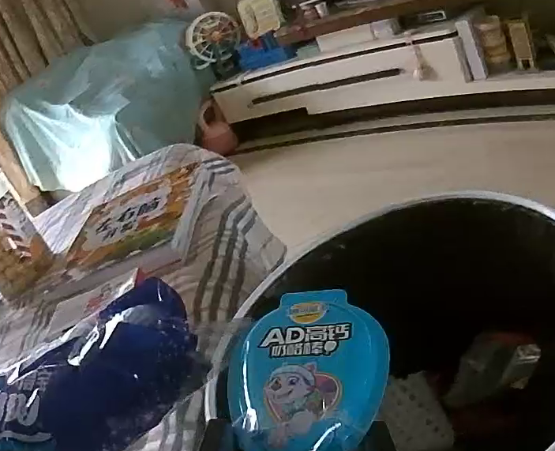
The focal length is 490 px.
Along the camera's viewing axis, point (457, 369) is 288 mm out.
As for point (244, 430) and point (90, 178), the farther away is point (90, 178).
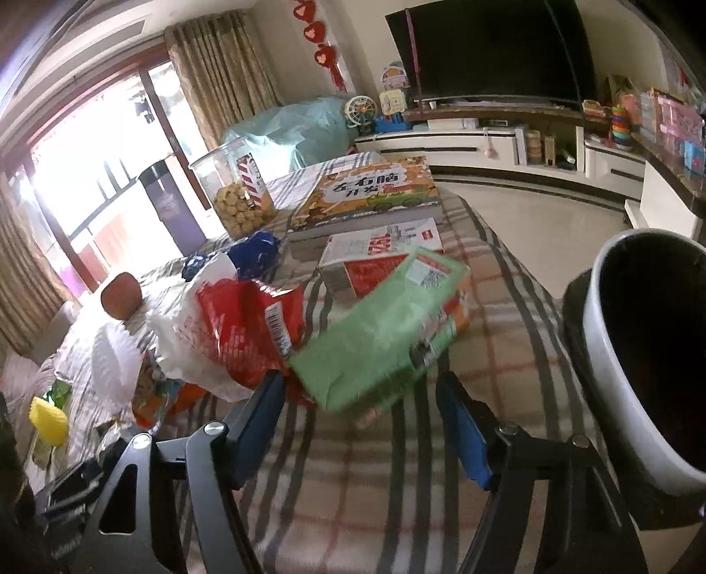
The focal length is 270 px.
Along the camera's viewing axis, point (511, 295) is 151 mm out.
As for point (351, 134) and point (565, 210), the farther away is point (351, 134).
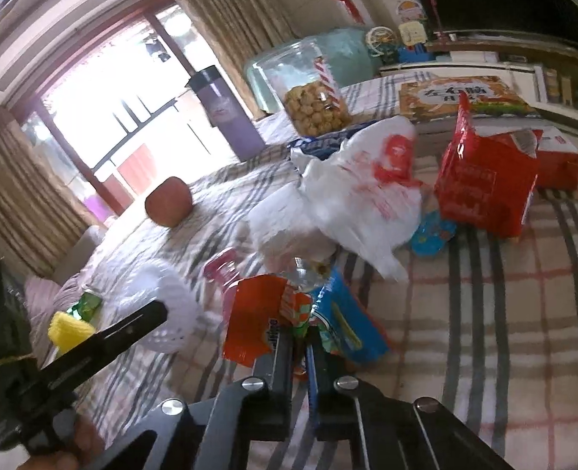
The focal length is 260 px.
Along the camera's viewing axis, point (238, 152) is 473 mm out.
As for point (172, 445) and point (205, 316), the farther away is point (205, 316).
